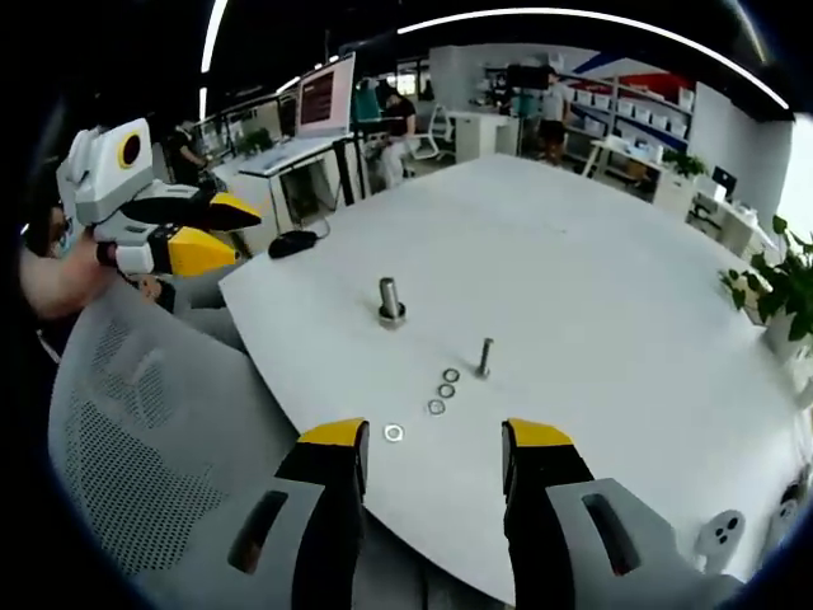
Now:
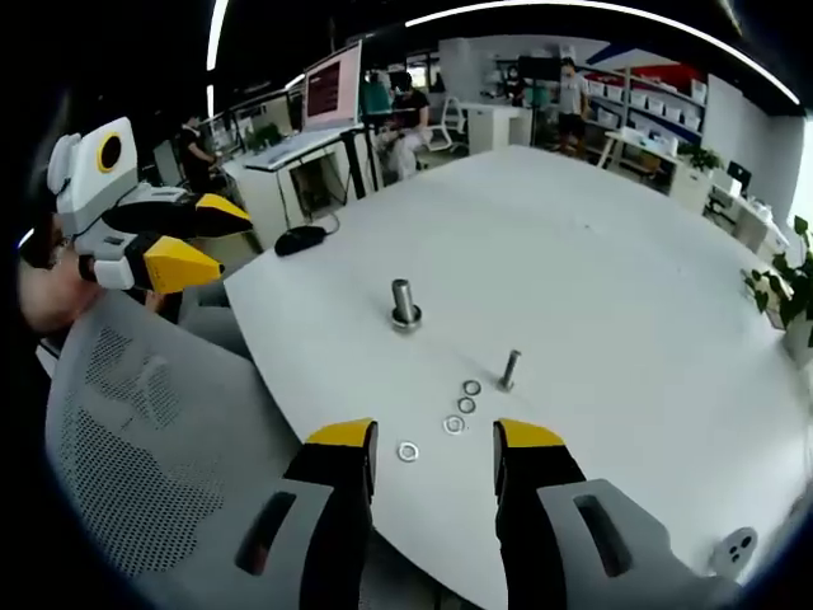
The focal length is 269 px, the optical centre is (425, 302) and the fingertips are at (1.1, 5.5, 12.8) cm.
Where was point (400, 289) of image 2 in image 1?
[387, 286]
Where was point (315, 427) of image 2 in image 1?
[307, 427]
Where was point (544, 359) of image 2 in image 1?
[520, 350]
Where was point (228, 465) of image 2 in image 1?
[226, 457]
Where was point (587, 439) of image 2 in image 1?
[572, 420]
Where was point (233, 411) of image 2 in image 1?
[231, 402]
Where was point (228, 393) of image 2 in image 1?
[226, 384]
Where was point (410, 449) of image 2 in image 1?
[395, 431]
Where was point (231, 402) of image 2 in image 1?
[229, 393]
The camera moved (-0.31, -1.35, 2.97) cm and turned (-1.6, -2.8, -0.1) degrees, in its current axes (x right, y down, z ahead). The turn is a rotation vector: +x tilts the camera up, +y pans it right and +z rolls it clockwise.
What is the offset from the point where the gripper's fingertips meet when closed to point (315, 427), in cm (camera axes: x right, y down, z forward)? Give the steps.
Same point in image 1: (307, 427)
Lens distortion: too large to triangulate
Estimated depth: about 23.6 cm
Right of the camera: about -11.2 cm
Down from the camera: about 12.7 cm
Offset = (right, down, depth) - fingertips = (-11.2, 12.7, 23.6) - (1.1, 5.5, 12.8) = (-12.3, 7.2, 10.8) cm
Is that point where the fingertips would close? no
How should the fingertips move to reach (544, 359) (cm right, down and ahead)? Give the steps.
Same point in image 1: (520, 350)
Lens distortion: too large to triangulate
Estimated depth: about 27.2 cm
Right of the camera: about 13.0 cm
Down from the camera: about 6.2 cm
Offset = (right, down, depth) - fingertips = (13.0, 6.2, 27.2) - (1.1, 5.5, 12.8) = (11.9, 0.7, 14.4) cm
Is that point where the fingertips would close? no
